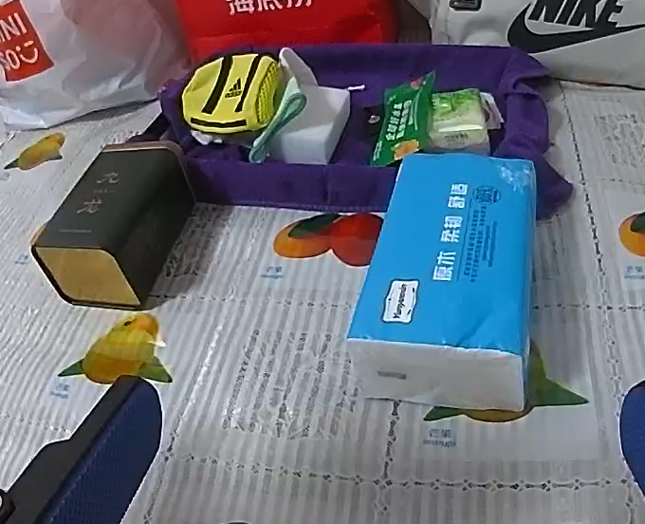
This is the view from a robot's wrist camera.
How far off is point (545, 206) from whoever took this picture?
39.8 cm

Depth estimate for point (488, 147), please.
43.7 cm

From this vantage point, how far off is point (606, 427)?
27.3 cm

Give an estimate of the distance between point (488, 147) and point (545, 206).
7.0 cm

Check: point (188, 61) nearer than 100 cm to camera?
yes

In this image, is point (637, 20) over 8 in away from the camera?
yes

